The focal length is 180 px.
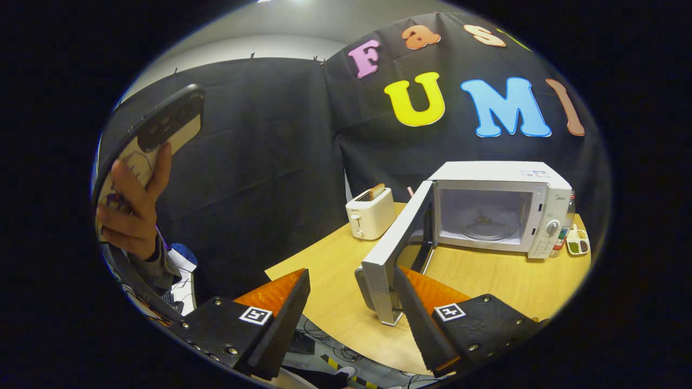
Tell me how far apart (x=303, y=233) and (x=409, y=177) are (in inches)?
28.61

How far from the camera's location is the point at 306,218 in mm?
1054

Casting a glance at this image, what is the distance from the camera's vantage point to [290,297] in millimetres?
90

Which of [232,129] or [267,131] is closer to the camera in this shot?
[232,129]

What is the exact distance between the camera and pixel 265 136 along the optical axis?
819mm

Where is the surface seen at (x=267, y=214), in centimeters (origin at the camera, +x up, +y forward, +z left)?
(-7.9, 88.8, 45.1)

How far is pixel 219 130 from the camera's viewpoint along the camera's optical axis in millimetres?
638

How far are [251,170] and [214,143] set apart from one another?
27.3cm

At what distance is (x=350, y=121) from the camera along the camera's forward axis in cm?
103.9

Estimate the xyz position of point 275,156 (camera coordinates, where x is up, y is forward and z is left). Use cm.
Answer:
(28.3, 87.9, 40.9)

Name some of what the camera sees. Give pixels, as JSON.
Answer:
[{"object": "wooden table", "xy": [503, 281]}]

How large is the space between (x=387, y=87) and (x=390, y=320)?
1.094m

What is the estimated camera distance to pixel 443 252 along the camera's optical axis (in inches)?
18.77

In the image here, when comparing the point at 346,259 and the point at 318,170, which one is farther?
the point at 318,170

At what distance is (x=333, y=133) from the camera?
3.643 ft

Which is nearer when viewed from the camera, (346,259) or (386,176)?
(346,259)

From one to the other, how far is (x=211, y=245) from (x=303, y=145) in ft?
2.751

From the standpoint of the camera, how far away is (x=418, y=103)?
685 millimetres
